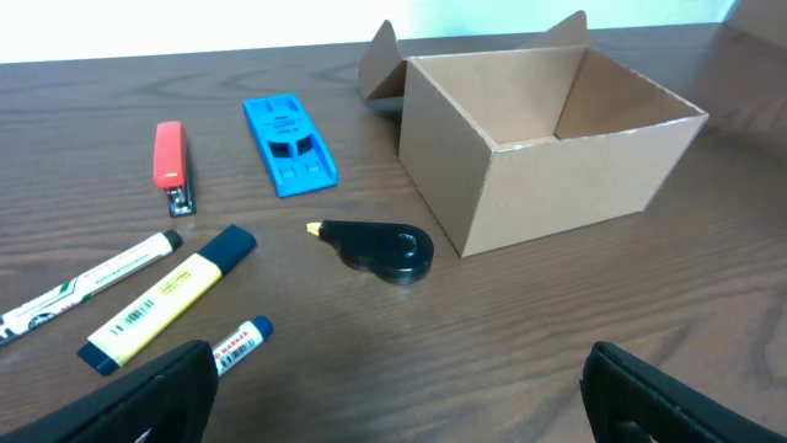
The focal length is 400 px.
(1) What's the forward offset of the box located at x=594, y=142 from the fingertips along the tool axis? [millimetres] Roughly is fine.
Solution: roughly 194 millimeters
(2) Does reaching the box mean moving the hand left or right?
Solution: right
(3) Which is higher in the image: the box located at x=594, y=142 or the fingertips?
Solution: the box located at x=594, y=142
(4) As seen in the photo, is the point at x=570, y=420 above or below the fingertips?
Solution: below
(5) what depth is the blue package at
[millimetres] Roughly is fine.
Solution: roughly 349 millimeters
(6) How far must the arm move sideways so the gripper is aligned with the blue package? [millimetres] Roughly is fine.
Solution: left: 92 millimeters
